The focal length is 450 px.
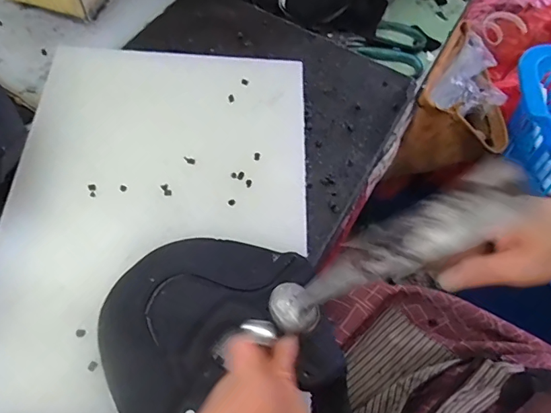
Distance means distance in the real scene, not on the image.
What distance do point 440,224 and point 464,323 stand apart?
0.33 metres

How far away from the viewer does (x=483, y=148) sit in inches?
24.36

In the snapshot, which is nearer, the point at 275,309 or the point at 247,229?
the point at 275,309

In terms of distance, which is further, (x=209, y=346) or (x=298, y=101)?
(x=298, y=101)

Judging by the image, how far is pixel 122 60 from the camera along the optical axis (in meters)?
0.45

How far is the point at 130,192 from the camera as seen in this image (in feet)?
1.24

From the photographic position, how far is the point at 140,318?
0.31 metres

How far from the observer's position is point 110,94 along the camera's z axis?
16.86 inches

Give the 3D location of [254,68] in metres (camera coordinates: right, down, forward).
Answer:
(-0.021, -0.140, 0.451)

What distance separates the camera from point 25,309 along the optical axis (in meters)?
0.32

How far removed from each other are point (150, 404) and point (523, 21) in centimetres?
84.5

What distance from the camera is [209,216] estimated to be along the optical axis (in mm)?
372

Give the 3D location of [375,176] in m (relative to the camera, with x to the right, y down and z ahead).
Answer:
(0.108, -0.032, 0.483)

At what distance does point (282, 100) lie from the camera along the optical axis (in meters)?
0.44

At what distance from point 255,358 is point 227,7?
0.43 metres

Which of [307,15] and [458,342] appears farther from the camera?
[307,15]

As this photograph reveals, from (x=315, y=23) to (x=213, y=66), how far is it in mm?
173

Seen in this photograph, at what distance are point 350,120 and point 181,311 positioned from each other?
261mm

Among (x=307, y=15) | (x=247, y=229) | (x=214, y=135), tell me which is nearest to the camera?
(x=247, y=229)

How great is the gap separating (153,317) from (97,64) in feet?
0.90

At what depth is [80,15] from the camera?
0.49 m

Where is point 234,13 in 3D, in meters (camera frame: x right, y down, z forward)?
(-0.049, -0.230, 0.529)

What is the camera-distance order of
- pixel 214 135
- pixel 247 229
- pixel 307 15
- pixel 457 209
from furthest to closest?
pixel 307 15 → pixel 214 135 → pixel 247 229 → pixel 457 209
